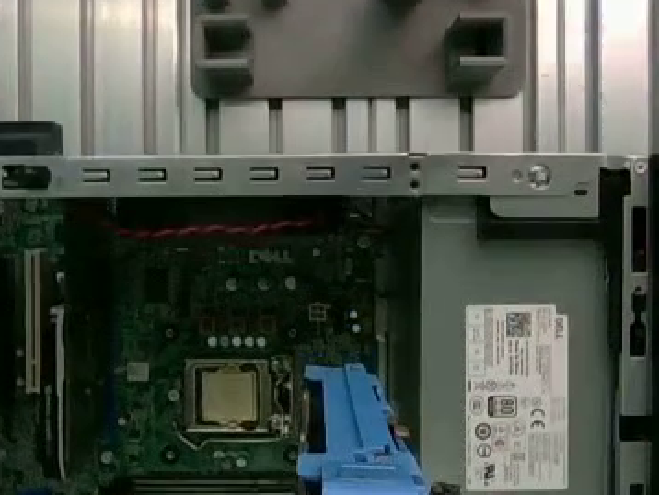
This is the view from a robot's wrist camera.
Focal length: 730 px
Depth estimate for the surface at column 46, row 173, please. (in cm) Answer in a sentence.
The estimated depth of the surface at column 46, row 173 from the camera is 28.2 centimeters.

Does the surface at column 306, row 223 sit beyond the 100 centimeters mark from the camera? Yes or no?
no

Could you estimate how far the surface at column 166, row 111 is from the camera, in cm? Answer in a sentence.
The range from the camera to the surface at column 166, row 111 is 45.1 centimeters.

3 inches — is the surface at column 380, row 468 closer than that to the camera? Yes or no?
no

